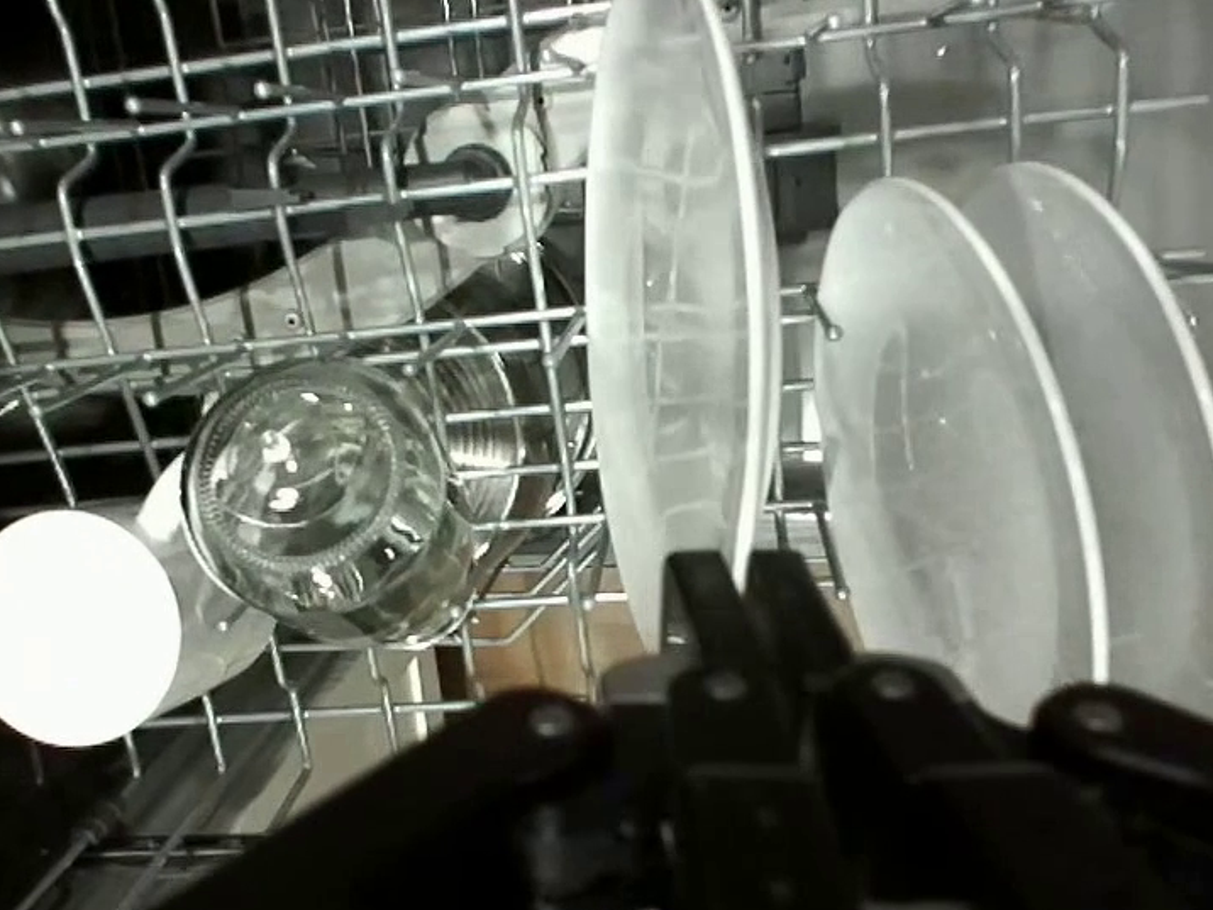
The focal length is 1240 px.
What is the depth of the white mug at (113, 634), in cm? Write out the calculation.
Real size ≈ 7.8 cm
Edges: (49, 511), (155, 715)
Size in the image = √((155 − 49)² + (715 − 511)²) = 230 px
Depth = focal length × real size ÷ size in the image = 1240 × 7.8 ÷ 230 = 42.1 cm
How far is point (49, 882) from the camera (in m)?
0.491
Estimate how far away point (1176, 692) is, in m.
0.294
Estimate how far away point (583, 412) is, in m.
0.480
